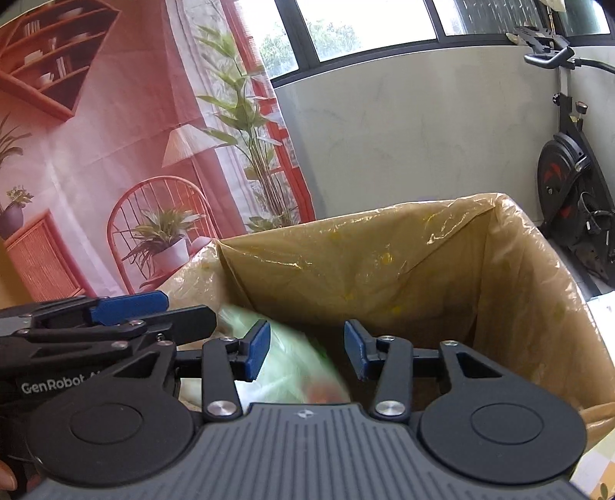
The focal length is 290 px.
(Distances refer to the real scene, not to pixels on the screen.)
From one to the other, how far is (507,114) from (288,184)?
1.163 metres

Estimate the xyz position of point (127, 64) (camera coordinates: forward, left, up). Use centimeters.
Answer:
(68.4, 62.1, 66.8)

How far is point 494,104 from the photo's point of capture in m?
1.032

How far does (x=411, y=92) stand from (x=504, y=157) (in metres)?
0.577

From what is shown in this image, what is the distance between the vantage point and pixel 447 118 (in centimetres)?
115.7

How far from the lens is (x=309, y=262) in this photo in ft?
0.856

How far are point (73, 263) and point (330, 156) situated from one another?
1.264m

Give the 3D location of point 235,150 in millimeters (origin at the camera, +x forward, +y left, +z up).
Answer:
(1067, 281, 423)

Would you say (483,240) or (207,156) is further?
(207,156)

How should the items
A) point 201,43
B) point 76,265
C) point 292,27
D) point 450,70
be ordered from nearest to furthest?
1. point 76,265
2. point 201,43
3. point 450,70
4. point 292,27

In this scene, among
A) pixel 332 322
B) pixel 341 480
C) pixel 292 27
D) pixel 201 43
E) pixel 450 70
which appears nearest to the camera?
pixel 341 480

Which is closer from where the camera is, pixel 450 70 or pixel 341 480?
pixel 341 480

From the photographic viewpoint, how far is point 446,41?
40.13 inches

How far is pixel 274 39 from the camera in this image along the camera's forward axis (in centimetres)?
128.5

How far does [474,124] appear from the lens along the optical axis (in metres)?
1.125

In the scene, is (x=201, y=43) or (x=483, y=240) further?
(x=201, y=43)

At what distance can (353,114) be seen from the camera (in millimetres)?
1289

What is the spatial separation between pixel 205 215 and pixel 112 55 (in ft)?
2.379

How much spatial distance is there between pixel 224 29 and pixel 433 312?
1.307 meters

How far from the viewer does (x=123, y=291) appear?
0.830 metres

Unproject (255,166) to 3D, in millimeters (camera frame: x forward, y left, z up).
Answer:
(1141, 210, 376)

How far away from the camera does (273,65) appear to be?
137.8 cm

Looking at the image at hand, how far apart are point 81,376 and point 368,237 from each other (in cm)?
22.3
